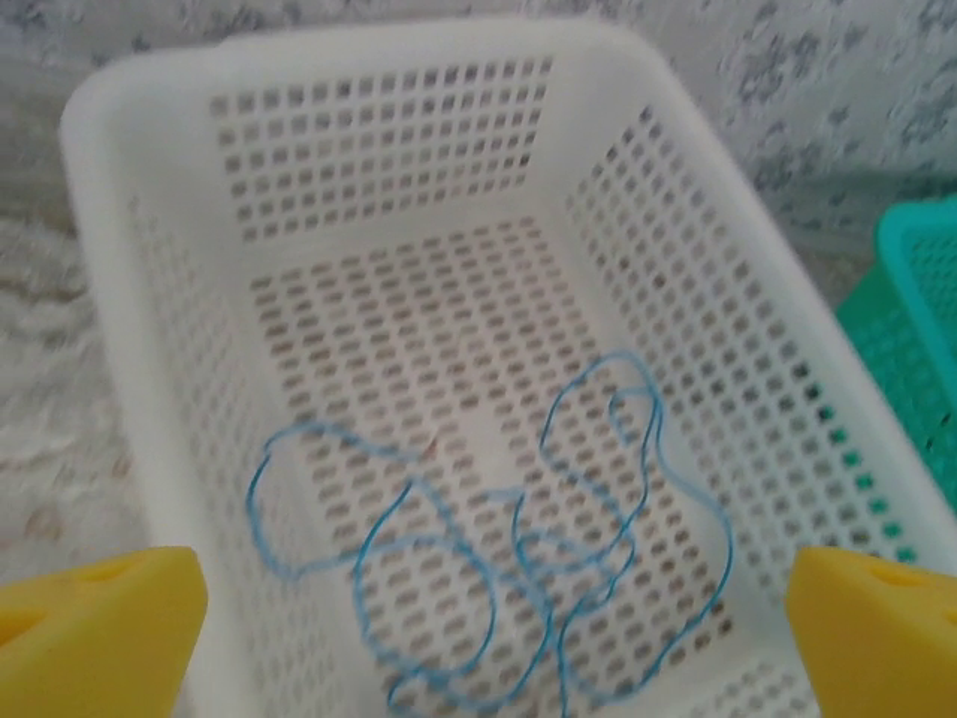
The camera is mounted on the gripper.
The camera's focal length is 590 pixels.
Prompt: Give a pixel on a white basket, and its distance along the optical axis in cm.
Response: <361, 45>, 24.6 centimetres

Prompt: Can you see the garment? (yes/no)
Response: No.

